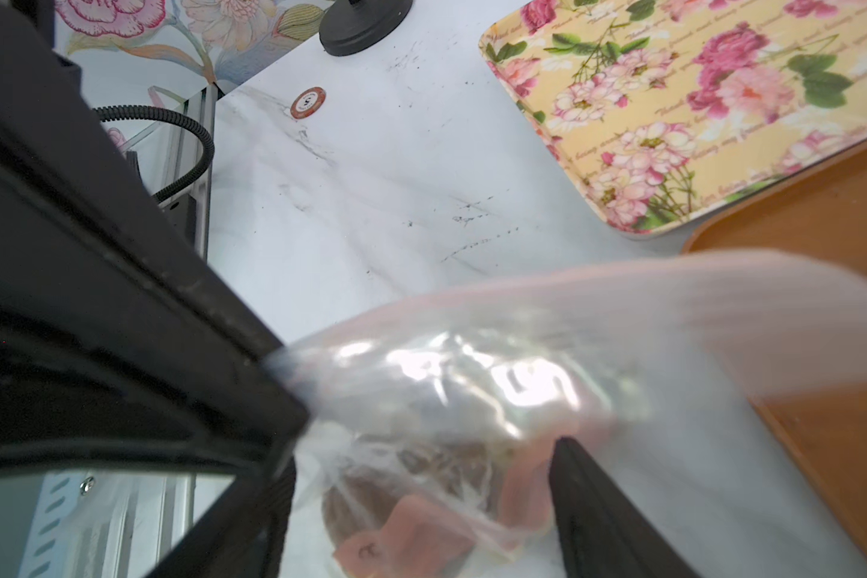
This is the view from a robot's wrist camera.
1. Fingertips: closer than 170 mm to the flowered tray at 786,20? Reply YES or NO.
NO.
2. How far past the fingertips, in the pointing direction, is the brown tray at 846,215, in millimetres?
92
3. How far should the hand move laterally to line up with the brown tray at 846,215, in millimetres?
right: 175
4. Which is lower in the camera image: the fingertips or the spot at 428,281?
The fingertips.
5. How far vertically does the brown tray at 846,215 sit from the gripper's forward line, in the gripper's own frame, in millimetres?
up: 20
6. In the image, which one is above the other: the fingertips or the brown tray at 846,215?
The brown tray at 846,215.
